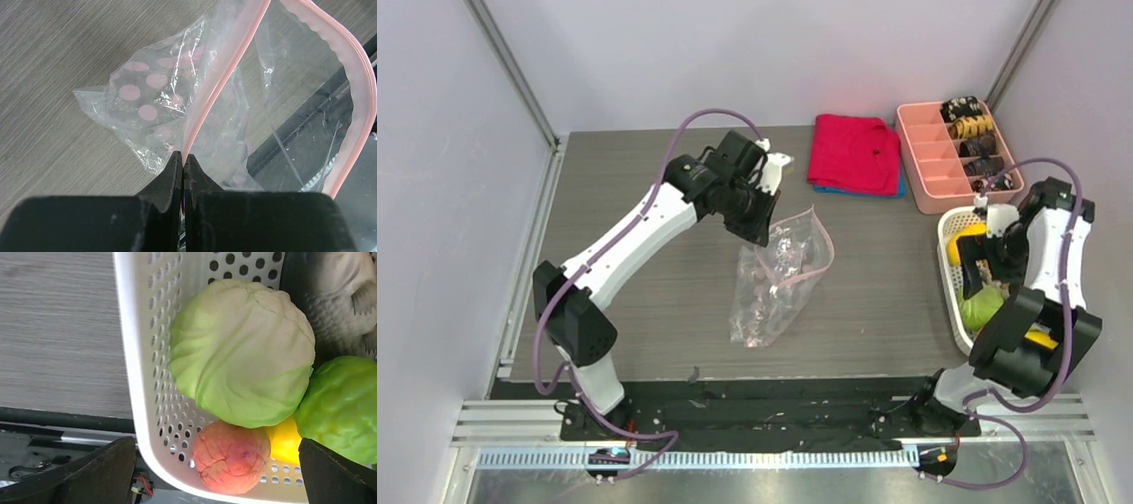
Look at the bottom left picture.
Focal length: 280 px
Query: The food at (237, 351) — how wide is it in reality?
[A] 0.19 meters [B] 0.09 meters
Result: B
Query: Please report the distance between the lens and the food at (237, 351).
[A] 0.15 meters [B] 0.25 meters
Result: A
